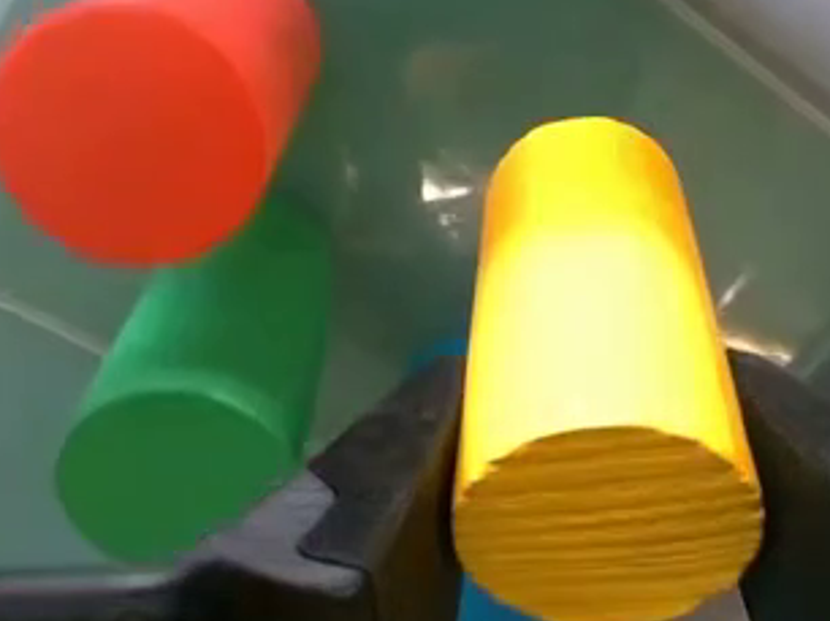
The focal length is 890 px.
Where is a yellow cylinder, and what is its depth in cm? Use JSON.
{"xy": [598, 378], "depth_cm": 8.2}
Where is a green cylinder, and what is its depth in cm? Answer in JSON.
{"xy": [196, 386], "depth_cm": 11.3}
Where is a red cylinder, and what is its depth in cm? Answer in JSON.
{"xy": [147, 101], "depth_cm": 9.6}
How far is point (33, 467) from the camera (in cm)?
18.4
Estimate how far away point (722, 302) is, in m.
0.190
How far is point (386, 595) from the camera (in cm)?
6.2
